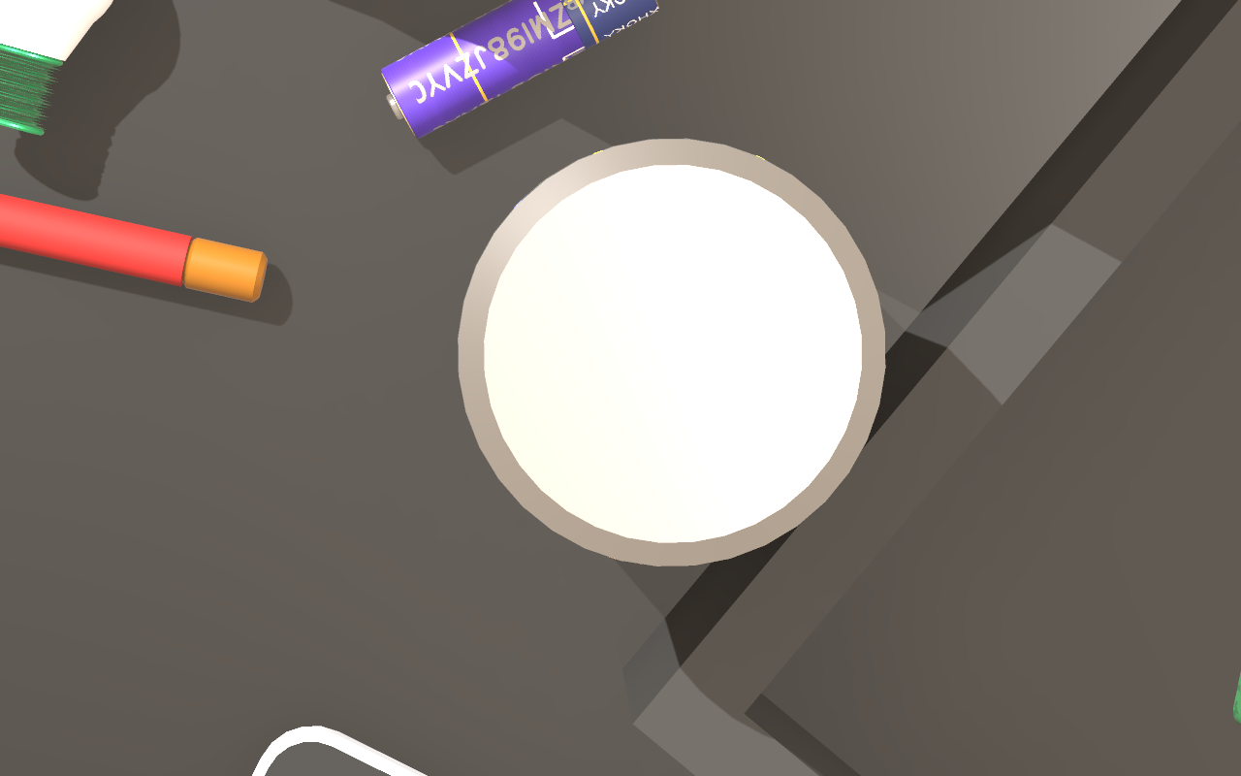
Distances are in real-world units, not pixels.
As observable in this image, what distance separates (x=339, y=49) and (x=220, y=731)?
12.7 centimetres

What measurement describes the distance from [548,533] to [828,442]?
0.432 ft

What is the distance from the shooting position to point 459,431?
2.391 ft

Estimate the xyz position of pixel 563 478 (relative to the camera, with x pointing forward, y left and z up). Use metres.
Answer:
(0.607, 0.009, -0.014)

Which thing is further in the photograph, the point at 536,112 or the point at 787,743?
the point at 536,112

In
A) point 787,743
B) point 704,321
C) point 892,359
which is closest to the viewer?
point 704,321

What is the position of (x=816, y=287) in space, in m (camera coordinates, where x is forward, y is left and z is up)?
(0.607, -0.030, 0.015)

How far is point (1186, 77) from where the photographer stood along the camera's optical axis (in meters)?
0.653

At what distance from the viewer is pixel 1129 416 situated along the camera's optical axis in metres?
0.728

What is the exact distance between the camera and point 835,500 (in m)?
0.656

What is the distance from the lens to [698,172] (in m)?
0.605

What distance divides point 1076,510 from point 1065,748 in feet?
0.144

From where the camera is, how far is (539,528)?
730 millimetres

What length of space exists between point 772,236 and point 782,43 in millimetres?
127

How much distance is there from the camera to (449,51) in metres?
0.712

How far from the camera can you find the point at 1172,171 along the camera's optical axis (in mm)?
654

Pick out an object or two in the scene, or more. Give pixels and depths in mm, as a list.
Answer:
- can [671, 352]: 607 mm

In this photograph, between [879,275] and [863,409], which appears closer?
[863,409]
